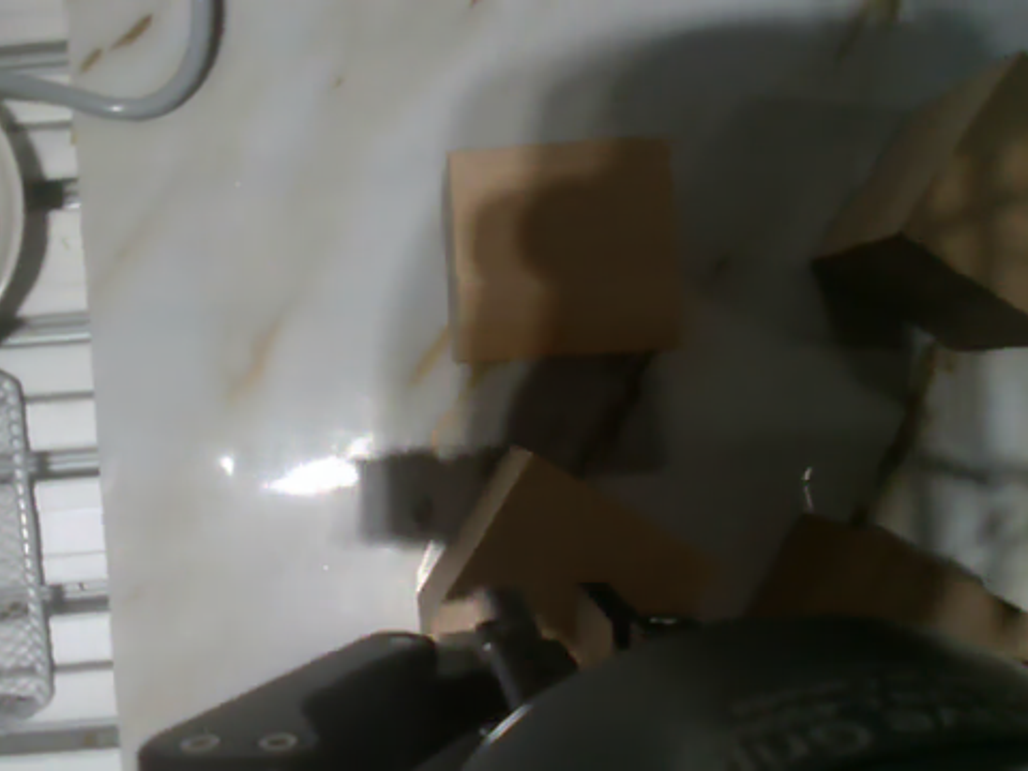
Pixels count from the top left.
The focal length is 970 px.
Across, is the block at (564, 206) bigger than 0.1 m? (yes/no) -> no
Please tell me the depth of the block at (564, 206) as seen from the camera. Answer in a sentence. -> Looking through the camera, the block at (564, 206) is about 0.26 m away.
